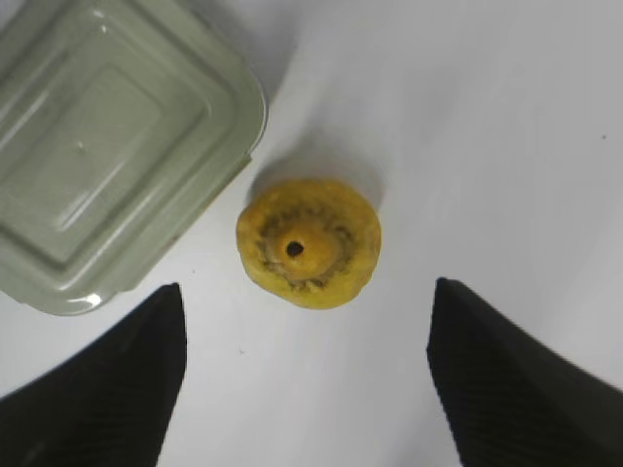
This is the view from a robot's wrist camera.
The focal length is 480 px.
Q1. What is the direct line distance between the lunch box at pixel [108, 147] and the pear at pixel [309, 243]?
A) 133 mm
B) 93 mm
C) 191 mm
D) 65 mm
A1. B) 93 mm

Q2. Do you know how wide the pear is?
A) 129 mm
B) 71 mm
A2. B) 71 mm

Q3. The pear — depth?
A) 191 mm
B) 338 mm
A3. A) 191 mm

Q4. Please report the distance between the lens and the lunch box.
A) 200 mm
B) 95 mm
A4. A) 200 mm

